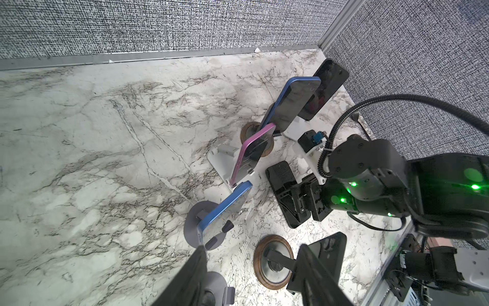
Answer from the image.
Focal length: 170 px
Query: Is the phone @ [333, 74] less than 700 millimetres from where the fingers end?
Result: yep
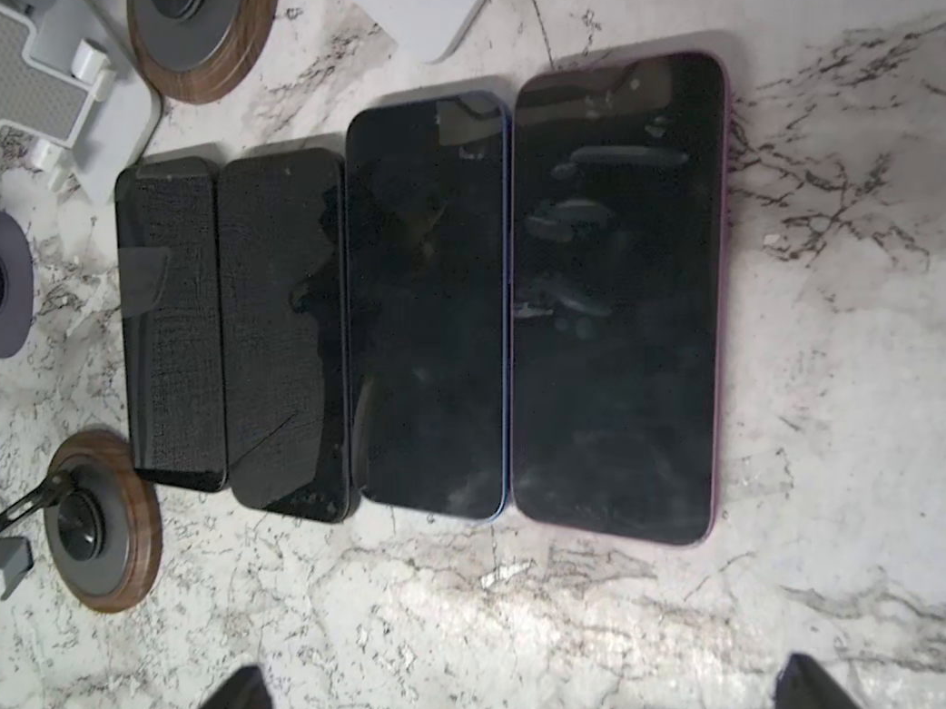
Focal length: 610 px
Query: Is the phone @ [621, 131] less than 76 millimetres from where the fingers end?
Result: nope
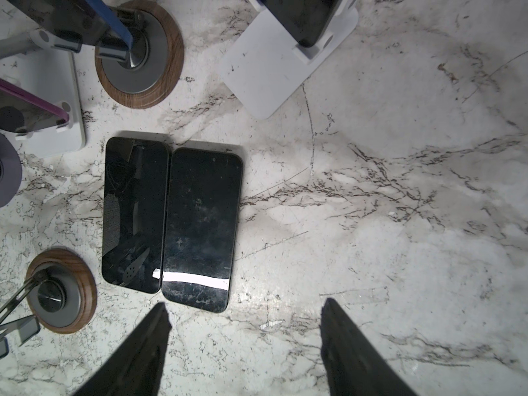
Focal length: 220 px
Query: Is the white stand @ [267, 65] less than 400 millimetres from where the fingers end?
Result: yep
